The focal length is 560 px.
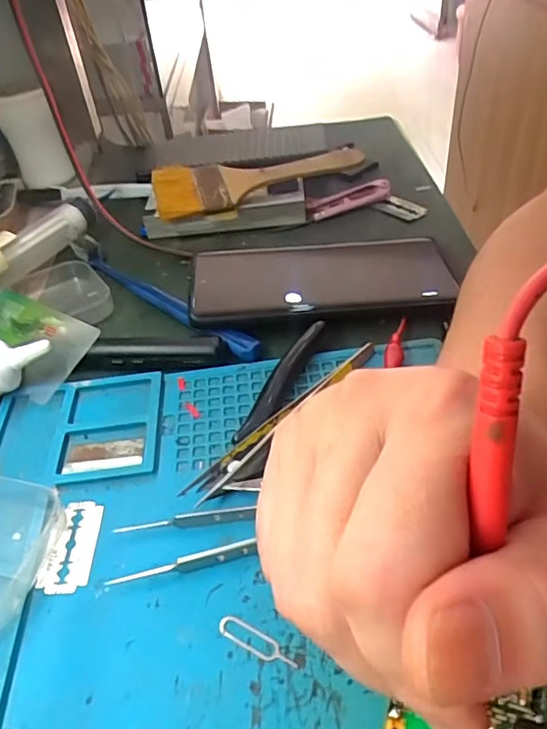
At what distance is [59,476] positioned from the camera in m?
0.265

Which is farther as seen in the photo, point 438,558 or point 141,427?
point 141,427

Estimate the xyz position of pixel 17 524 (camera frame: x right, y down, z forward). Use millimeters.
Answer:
(-115, 71, 248)

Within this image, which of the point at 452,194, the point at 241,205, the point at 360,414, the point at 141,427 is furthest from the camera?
the point at 452,194

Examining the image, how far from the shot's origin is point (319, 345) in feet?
1.042

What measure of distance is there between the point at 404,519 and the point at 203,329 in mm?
237

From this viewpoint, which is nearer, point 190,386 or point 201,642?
point 201,642

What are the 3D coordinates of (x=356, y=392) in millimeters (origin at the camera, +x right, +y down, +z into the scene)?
(20, 7, 136)

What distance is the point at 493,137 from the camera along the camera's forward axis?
3.166ft

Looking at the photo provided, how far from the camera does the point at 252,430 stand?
274mm

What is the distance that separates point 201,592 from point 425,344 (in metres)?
0.177

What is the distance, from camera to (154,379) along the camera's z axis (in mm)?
309

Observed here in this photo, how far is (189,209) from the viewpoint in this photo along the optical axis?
15.95 inches

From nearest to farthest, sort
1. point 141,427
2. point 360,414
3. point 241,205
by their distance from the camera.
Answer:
point 360,414 < point 141,427 < point 241,205

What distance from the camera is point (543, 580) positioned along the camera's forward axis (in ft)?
0.323

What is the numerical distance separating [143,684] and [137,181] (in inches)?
15.68

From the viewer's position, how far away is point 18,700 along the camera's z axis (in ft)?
0.649

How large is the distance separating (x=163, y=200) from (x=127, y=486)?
23.1 cm

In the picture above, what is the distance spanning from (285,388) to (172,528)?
3.73 inches

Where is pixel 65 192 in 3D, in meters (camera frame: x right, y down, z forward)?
(-0.183, -0.151, 0.488)

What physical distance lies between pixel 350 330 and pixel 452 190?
93.8cm

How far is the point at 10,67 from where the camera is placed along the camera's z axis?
19.83 inches
